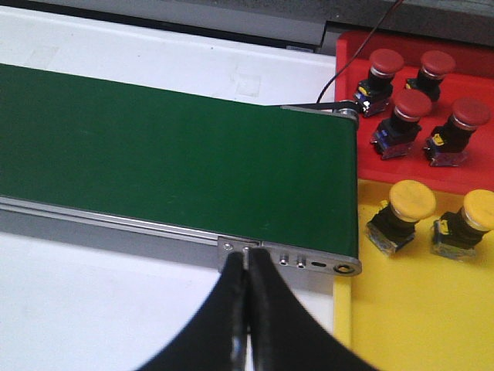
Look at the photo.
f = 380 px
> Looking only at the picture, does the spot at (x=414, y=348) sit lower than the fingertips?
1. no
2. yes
2. yes
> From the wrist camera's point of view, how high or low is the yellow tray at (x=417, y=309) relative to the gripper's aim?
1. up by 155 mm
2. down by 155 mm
2. down by 155 mm
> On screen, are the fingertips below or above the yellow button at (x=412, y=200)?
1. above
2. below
2. below
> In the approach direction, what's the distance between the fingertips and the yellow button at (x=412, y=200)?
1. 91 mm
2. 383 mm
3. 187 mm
3. 187 mm
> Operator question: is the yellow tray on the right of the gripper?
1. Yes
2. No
1. Yes
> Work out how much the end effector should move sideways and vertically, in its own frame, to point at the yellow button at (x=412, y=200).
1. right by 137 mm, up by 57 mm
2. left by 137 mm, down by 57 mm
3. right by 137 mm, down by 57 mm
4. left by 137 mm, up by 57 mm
3. right by 137 mm, down by 57 mm
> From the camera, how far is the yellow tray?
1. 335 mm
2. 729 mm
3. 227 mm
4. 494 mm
1. 335 mm
